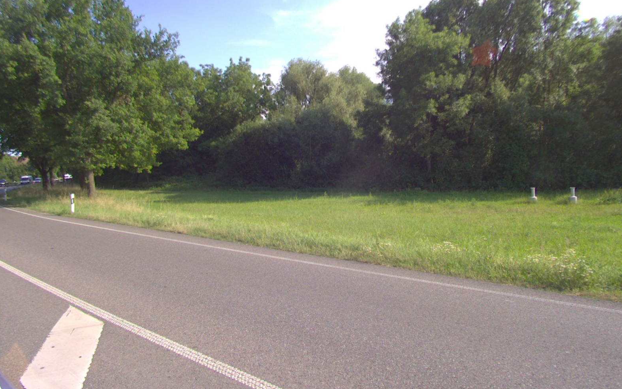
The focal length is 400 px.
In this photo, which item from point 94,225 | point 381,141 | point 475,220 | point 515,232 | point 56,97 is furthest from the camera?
point 381,141

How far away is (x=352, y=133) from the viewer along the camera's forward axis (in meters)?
39.3

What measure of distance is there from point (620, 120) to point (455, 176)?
548 inches

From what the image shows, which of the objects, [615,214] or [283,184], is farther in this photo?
[283,184]

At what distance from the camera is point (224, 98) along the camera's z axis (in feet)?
179

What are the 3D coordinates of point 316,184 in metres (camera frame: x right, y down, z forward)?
(0.54, -1.02, 40.15)

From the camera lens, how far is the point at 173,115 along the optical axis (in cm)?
2975

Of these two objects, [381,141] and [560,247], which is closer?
[560,247]

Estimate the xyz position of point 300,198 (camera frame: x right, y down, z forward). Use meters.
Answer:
(-0.93, 0.30, 33.61)

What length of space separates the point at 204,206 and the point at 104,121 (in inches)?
363

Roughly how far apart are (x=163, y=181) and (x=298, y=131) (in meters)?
28.6

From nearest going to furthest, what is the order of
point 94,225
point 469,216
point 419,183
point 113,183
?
1. point 94,225
2. point 469,216
3. point 419,183
4. point 113,183

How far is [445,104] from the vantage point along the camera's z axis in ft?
112

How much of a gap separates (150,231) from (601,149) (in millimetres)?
31457

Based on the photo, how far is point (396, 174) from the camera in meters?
36.1

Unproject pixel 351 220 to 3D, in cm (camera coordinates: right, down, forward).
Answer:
(173, 106, 1704)

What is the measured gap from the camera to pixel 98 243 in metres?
9.67

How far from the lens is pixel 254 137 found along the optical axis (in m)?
44.6

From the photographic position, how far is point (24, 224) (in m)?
14.6

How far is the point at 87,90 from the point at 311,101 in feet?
107

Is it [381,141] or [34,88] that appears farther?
[381,141]

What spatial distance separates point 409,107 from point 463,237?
22.3 m

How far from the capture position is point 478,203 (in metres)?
23.4
